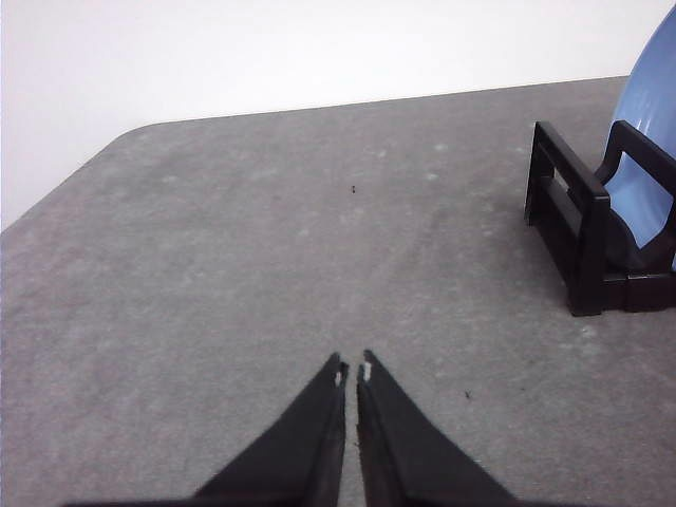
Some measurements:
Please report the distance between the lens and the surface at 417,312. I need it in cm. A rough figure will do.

31

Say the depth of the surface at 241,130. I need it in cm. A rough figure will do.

66

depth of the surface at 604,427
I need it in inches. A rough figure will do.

9

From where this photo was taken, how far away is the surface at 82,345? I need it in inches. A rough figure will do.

12

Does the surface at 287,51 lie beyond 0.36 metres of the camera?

yes

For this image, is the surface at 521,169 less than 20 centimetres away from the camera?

no

